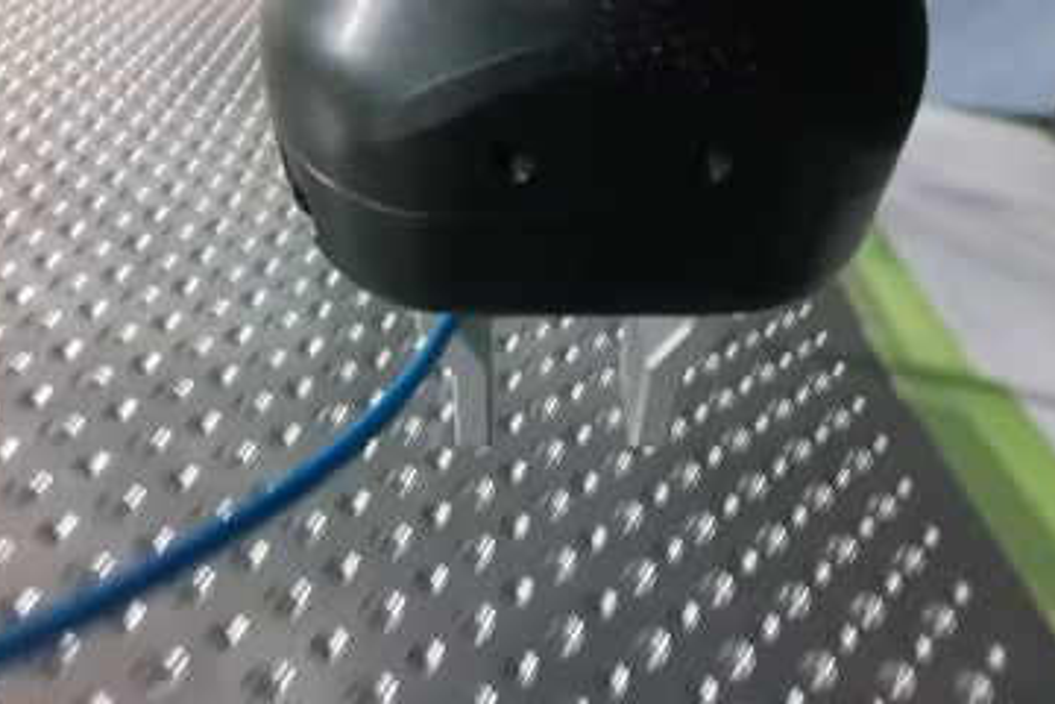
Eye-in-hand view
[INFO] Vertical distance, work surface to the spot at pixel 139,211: 0.00 metres
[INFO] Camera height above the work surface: 0.15 metres
